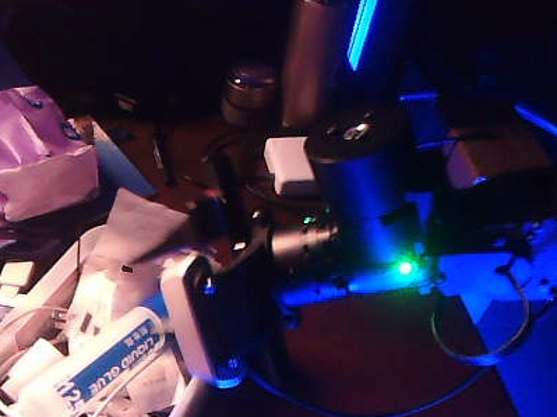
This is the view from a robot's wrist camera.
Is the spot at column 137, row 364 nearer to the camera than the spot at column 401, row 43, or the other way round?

The spot at column 137, row 364 is closer.

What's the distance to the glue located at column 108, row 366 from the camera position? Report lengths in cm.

43.6 cm, roughly.

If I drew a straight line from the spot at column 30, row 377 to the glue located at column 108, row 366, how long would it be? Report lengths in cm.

About 6.2 cm.

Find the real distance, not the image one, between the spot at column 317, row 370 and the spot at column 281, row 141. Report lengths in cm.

About 29.8 cm apart.

